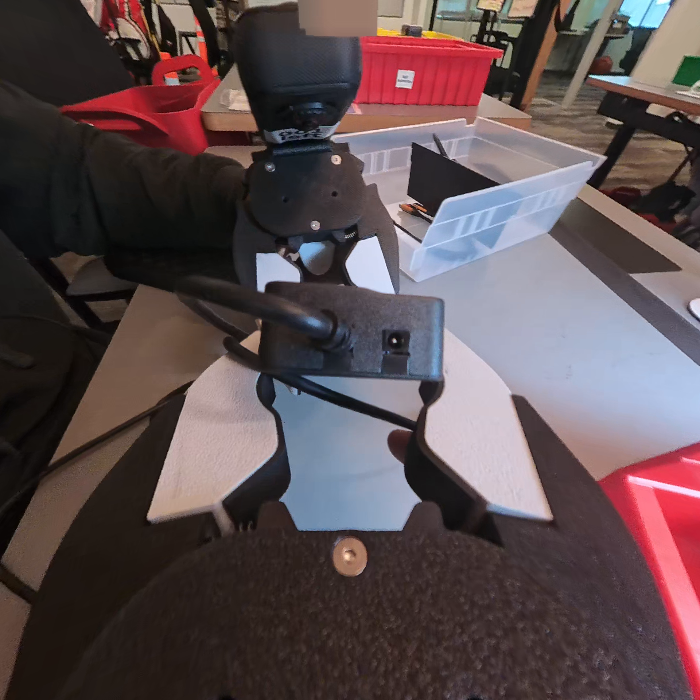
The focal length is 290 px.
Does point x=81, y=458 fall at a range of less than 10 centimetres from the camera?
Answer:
No
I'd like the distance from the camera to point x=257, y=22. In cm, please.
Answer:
I'd say 9.4 centimetres.
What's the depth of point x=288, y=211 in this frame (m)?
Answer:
0.178 metres or so.
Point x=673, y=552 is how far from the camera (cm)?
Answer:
13.9 centimetres or so.
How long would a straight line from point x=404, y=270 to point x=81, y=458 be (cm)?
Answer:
About 34.3 centimetres, straight-line.
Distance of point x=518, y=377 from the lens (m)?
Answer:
Around 0.269 metres.
